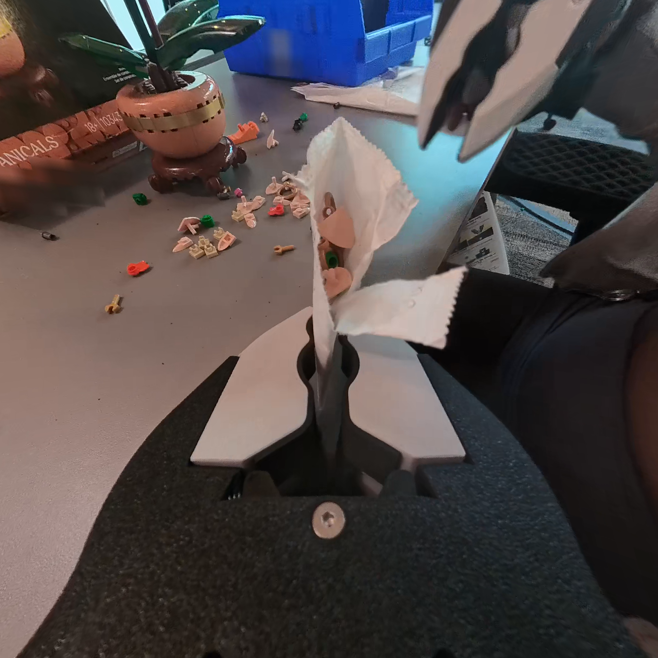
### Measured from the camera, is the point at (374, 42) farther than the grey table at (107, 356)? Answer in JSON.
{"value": true}

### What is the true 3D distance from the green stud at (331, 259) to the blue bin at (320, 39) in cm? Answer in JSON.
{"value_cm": 43.0}

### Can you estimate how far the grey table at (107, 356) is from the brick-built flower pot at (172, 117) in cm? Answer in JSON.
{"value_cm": 18.1}

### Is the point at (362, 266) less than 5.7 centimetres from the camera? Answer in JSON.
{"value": false}

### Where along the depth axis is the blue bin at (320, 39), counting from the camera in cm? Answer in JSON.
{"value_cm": 37.1}

